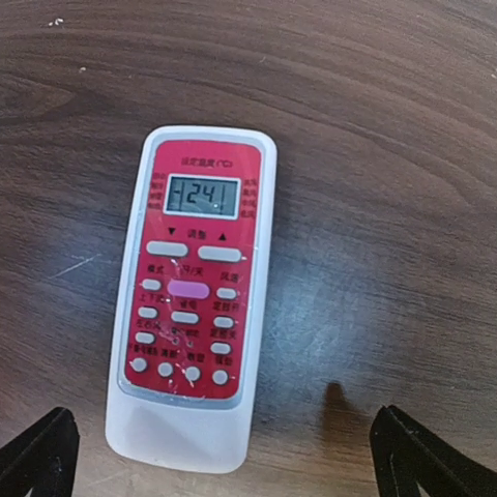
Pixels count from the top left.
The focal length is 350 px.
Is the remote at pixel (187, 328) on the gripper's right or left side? Left.
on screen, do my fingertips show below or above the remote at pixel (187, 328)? Below.
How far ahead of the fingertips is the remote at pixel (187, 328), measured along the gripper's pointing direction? Around 3.6cm.
